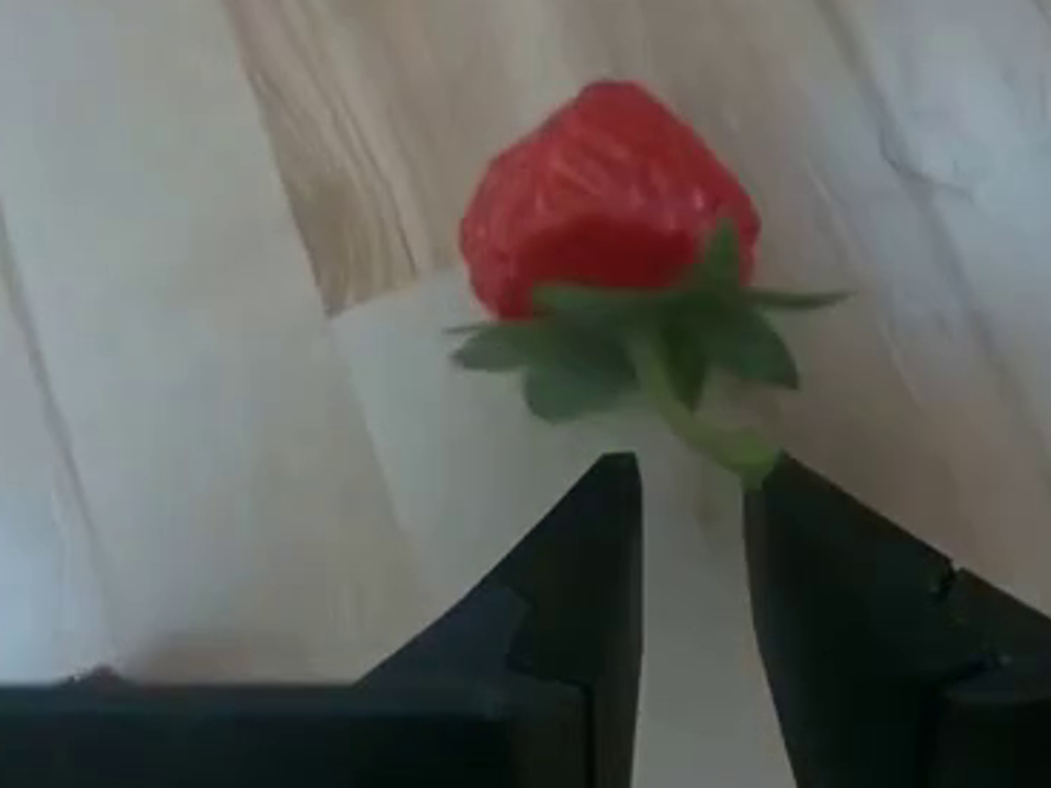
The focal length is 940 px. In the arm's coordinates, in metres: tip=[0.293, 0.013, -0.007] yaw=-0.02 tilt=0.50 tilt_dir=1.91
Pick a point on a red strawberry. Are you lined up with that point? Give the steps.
Red strawberry: pixel (608, 210)
Spot straight below the gripper: (702, 481)
Error right in the image ≈ -0.007 m
Error up in the image ≈ 0.029 m
Image right, in the arm's axes = (cos(yaw), sin(yaw)) = (cos(-0.02), sin(-0.02)) = (1.000, -0.020)
Image up, in the arm's axes = (-sin(yaw), cos(yaw)) = (0.020, 1.000)
Move = error right × image right + error up × image up = -0.007 × (1.000, -0.020) + 0.029 × (0.020, 1.000) = (-0.006, 0.029) m
Target = tip + move = (0.293, 0.013) + (-0.006, 0.029) = (0.287, 0.042) m
Distance to move = √((-0.006)² + 0.029²) = 0.030 m
Lined up (within 0.02 m)? 0.030 ≥ 0.02, so no
